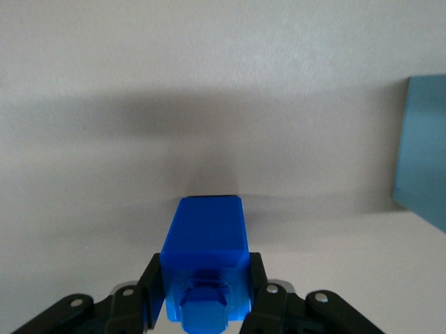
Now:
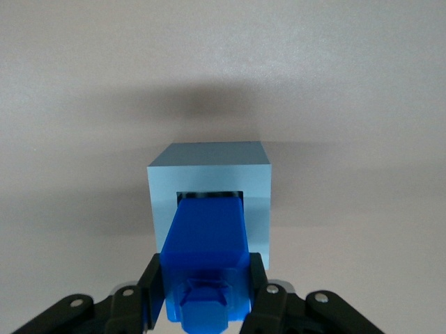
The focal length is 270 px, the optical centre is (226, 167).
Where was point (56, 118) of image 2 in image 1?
[240, 38]
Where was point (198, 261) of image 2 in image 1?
moved
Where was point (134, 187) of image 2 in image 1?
[339, 147]
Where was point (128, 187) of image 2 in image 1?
[330, 147]
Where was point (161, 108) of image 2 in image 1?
[407, 21]
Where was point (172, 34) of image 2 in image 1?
out of view
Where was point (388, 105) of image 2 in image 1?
out of view
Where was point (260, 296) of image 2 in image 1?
on the gripper
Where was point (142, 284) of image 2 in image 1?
on the gripper
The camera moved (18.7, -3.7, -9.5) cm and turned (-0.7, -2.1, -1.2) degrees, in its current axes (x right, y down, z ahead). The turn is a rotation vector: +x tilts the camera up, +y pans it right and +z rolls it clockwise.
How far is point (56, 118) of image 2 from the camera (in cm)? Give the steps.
Match in image 1: (240, 38)
Lens distortion: small
Corrected for the turn = (240, 38) rotated by (0.7, 2.1, 1.2) degrees = (253, 34)
Shift in x = 253 - 56 = 197 px
Pixels from centre = 253 - 226 = 27 px
Depth = (focal length * move right - pixels from centre * move ahead) / shift = (270 * 18.7 - 27 * (-9.5)) / 197 = (5049 - (-256.5)) / 197 = 5305.5 / 197 = 26.9 cm
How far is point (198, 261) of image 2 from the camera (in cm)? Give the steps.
Match in image 1: it moved, so can't triangulate
Depth: about 13.2 cm
